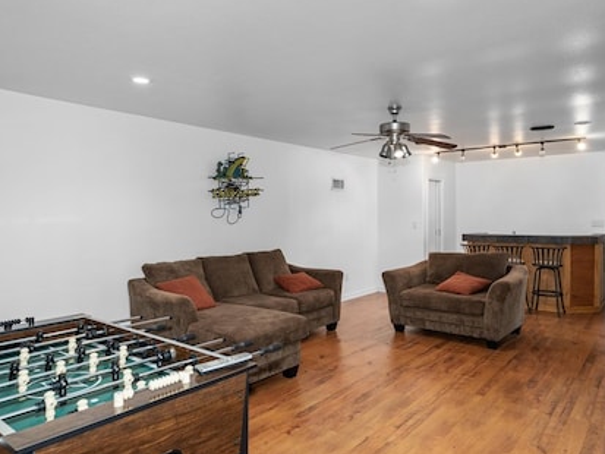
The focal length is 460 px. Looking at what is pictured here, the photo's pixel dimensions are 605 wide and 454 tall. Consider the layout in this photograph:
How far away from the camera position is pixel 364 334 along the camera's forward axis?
5120 millimetres

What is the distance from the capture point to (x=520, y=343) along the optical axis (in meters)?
4.67

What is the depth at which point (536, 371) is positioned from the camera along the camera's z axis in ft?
12.6

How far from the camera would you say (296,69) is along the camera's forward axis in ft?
10.2

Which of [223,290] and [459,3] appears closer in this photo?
[459,3]

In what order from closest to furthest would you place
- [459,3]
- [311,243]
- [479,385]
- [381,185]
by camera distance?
[459,3] < [479,385] < [311,243] < [381,185]

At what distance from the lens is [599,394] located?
3.32m

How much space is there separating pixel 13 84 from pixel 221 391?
3124 mm

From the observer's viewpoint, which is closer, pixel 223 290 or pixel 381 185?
pixel 223 290

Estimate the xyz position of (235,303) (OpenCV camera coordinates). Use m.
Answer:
(-0.67, 0.77, 4.64)

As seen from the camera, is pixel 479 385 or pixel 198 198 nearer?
pixel 479 385

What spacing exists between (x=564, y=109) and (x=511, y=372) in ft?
8.03

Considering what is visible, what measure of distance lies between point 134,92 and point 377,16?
2257 mm

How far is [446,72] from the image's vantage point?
3147mm

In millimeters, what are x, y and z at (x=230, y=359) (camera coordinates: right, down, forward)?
(-261, 485, 1704)

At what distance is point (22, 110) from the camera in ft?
12.3

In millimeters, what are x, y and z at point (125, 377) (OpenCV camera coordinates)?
(-624, 530, 1655)

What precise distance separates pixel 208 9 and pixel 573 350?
4.39 m

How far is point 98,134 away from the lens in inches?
168

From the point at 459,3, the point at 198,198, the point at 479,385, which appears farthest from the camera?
the point at 198,198

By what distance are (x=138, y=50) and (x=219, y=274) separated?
8.84ft

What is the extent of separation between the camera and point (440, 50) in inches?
108

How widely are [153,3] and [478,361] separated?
12.4 feet
